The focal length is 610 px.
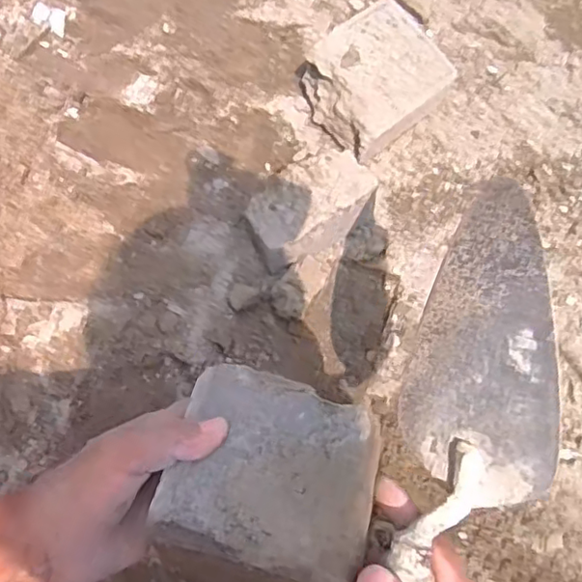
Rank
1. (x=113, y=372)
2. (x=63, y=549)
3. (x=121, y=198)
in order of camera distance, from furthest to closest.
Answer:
(x=121, y=198)
(x=113, y=372)
(x=63, y=549)

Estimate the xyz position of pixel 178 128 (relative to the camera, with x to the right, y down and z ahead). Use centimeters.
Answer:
(-11.6, -16.6, 61.4)

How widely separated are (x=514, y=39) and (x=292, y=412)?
483 mm

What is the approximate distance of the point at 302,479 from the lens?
1.014 ft

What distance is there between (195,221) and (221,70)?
0.17 metres

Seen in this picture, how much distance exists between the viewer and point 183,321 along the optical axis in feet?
1.75

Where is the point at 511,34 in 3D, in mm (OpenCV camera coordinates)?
(216, -254, 622)

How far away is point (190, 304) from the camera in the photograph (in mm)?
545

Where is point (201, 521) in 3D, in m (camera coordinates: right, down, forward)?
(-0.044, 0.113, 0.297)

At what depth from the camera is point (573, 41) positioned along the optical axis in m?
0.62

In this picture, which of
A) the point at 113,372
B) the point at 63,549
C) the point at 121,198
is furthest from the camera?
the point at 121,198

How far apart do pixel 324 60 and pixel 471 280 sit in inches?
12.40

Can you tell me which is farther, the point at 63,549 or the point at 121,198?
the point at 121,198

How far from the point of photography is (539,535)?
1.583 feet

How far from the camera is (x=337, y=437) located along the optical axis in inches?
12.47

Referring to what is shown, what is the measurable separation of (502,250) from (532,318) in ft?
0.12

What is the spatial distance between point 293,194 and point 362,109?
0.337 ft

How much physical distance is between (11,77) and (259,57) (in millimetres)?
265

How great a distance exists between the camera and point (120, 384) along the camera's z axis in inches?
20.49

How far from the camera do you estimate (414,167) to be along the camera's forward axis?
0.59m

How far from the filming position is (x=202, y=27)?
65.7 centimetres

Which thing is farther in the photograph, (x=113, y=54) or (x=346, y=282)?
(x=113, y=54)

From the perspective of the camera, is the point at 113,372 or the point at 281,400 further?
the point at 113,372
